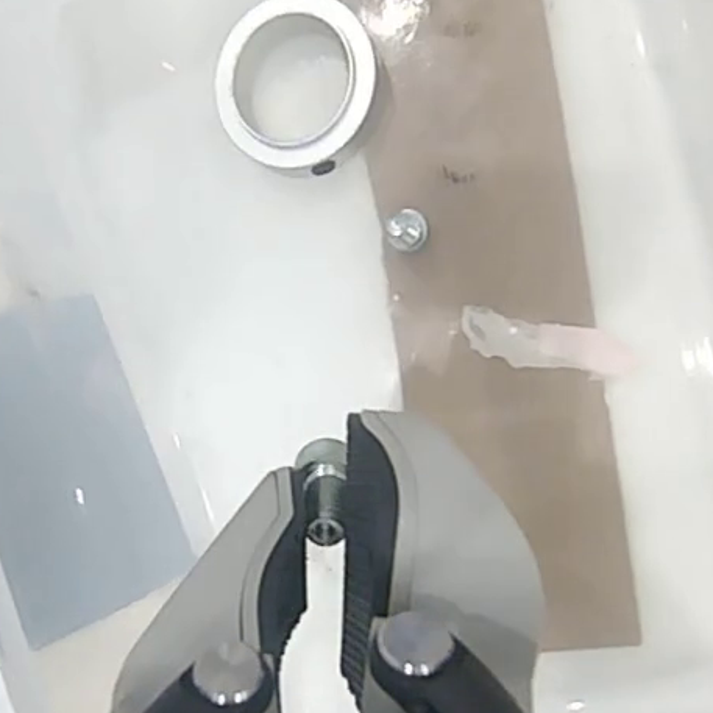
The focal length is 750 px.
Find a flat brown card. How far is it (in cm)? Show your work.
Location: (514, 144)
Edge pixels: (388, 310), (589, 278)
Span in the image = sqrt((589 - 388)^2 + (310 - 278)^2) = 204 px
Real span ≈ 5.9 cm
Depth = focal length * real span / span in the image = 750 * 5.9 / 204 = 21.7 cm
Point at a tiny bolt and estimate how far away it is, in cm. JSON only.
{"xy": [406, 227], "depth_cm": 22.1}
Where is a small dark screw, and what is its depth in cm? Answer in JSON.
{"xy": [325, 490], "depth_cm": 12.8}
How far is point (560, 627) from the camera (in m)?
0.24
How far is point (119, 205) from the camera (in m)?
0.25
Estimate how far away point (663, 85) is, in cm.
20.8
